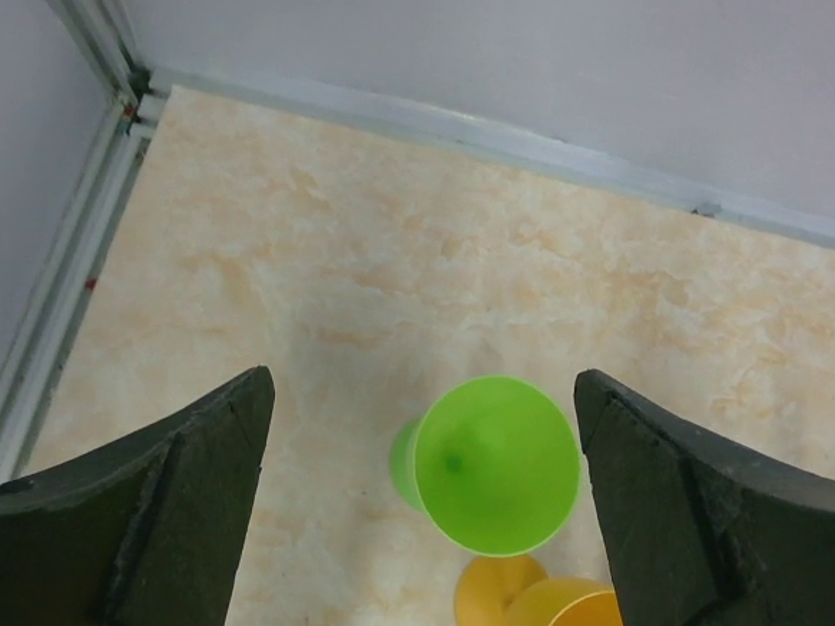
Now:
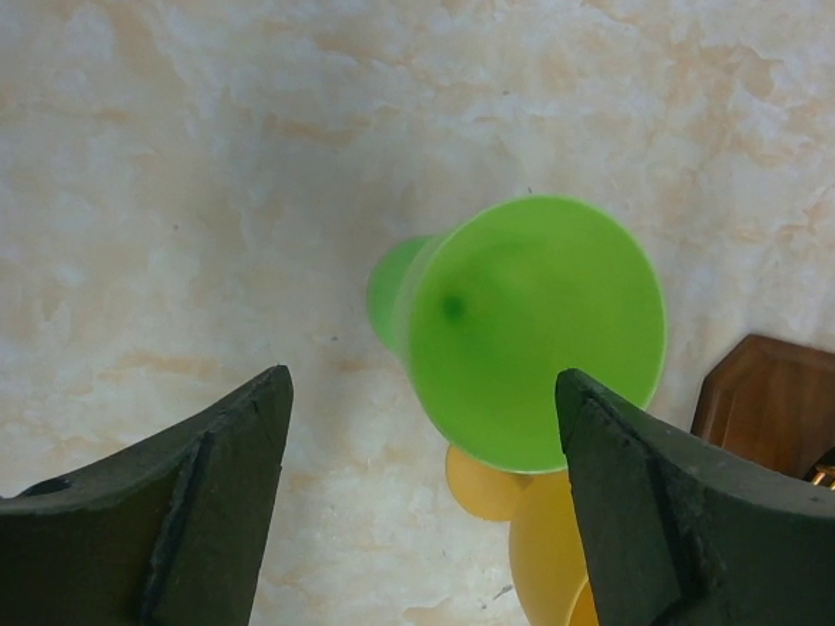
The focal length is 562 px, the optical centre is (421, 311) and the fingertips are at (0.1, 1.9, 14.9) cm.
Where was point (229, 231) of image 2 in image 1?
[288, 409]
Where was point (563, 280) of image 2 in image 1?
[521, 433]
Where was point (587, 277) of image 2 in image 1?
[534, 429]
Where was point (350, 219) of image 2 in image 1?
[376, 401]
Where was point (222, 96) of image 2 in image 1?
[290, 316]
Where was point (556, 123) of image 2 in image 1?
[527, 329]
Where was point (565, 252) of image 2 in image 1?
[518, 414]
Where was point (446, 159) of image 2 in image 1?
[447, 356]
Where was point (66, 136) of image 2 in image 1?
[183, 345]
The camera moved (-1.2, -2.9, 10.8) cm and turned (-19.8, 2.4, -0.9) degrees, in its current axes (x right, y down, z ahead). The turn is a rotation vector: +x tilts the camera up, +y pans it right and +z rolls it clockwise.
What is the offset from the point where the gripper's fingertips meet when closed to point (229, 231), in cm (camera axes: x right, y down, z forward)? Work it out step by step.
Match in image 1: (288, 409)
Lens distortion: small
Corrected for the turn = (288, 409) rotated by (19.8, -2.4, 0.9) degrees = (263, 210)
Parallax in x = 263 - 229 = 34 px
Pixels from centre = 263 - 421 = -158 px
Depth = (focal length * move right - pixels from centre * move ahead) / parallax = (562 * (-1.2) - (-158) * 10.8) / 34 = (-674.4 - (-1706.4)) / 34 = 1032 / 34 = 30.4 cm
Right of the camera = (x - centre x) * depth / focal length = (229 - 421) * 30.4 / 562 = -10.4 cm
Down from the camera = (y - centre y) * depth / focal length = (231 - 311) * 30.4 / 562 = -4.3 cm
From the fingertips = (right, down, depth) - fingertips = (-10.4, -4.3, 30.4) - (0.1, 1.9, 14.9) = (-10.5, -6.2, 15.5) cm
Between the fingers? no
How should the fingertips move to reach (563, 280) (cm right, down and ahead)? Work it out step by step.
Match in image 1: (521, 433)
Lens distortion: small
Corrected for the turn = (521, 433) rotated by (19.8, -2.4, 0.9) degrees = (495, 238)
Parallax in x = 495 - 563 = -68 px
Pixels from centre = 495 - 421 = 74 px
Depth = (focal length * move right - pixels from centre * move ahead) / parallax = (562 * (-1.2) - 74 * 10.8) / (-68) = (-674.4 - 799.2) / (-68) = -1473.6 / (-68) = 21.7 cm
Right of the camera = (x - centre x) * depth / focal length = (563 - 421) * 21.7 / 562 = 5.5 cm
Down from the camera = (y - centre y) * depth / focal length = (280 - 311) * 21.7 / 562 = -1.2 cm
From the fingertips = (right, down, depth) - fingertips = (5.5, -1.2, 21.7) - (0.1, 1.9, 14.9) = (5.4, -3.1, 6.8) cm
Between the fingers? no
